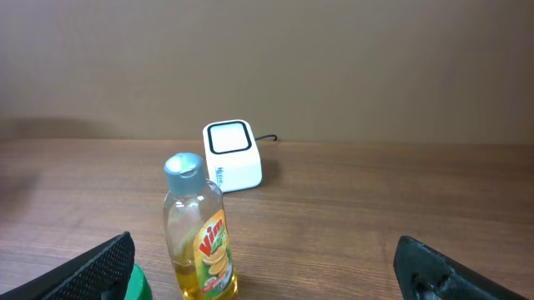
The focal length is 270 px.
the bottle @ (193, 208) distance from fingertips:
15 cm
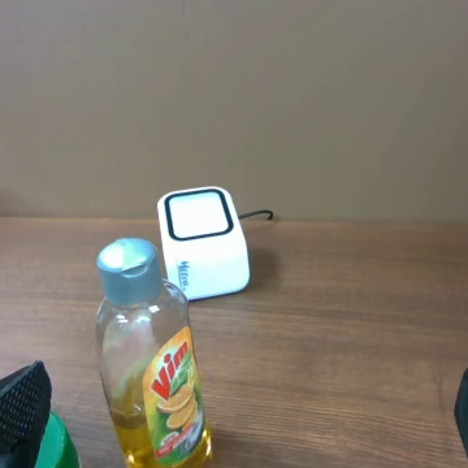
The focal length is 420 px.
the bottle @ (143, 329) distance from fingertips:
15 cm
